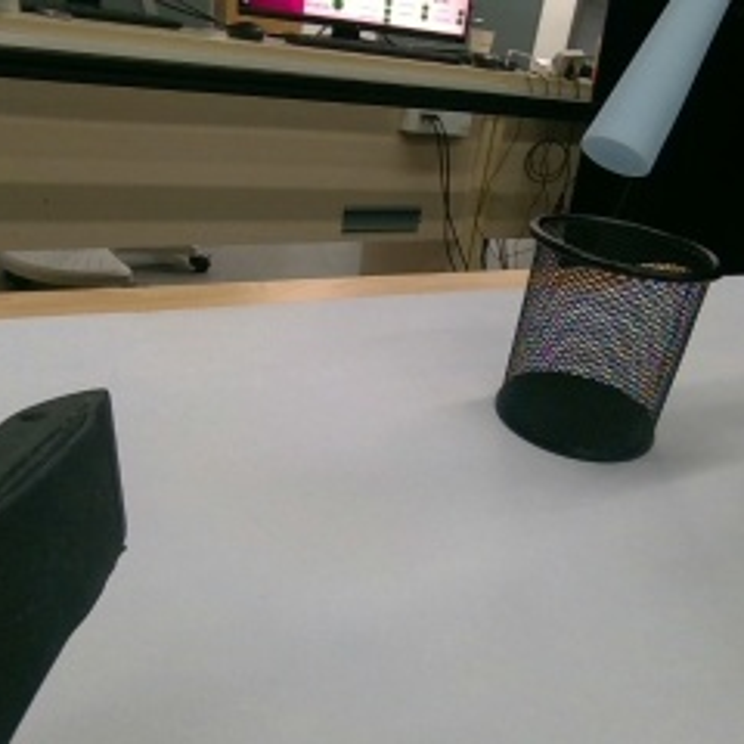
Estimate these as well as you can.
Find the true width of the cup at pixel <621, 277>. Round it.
7 cm
